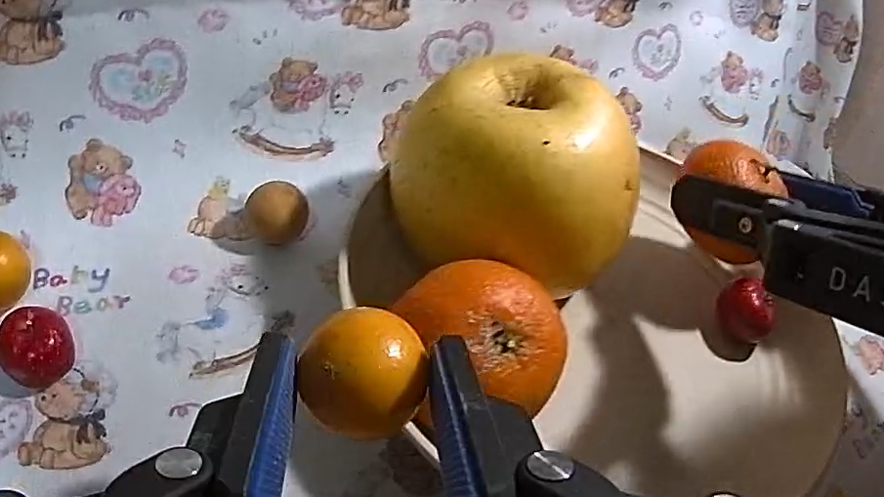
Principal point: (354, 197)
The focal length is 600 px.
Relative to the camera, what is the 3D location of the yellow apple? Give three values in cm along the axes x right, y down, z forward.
(4.5, -1.0, 16.2)
